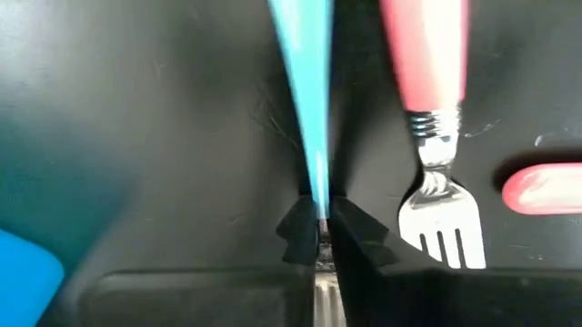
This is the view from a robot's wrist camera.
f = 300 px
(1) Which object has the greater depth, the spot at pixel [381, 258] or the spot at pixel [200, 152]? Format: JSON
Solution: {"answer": "spot at pixel [200, 152]"}
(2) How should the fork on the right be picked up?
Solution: By its handle, avoiding the tines.
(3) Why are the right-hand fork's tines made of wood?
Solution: They aren't wood; they look like shiny metal.
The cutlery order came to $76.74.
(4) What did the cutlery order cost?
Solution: $76.74
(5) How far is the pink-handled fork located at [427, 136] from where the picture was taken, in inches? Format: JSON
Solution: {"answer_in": 3.4}
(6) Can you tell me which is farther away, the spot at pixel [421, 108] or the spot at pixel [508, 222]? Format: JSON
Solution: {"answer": "spot at pixel [508, 222]"}
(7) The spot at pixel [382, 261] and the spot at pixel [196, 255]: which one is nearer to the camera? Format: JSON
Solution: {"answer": "spot at pixel [382, 261]"}
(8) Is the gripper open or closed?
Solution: The gripper looks closed, or nearly so.
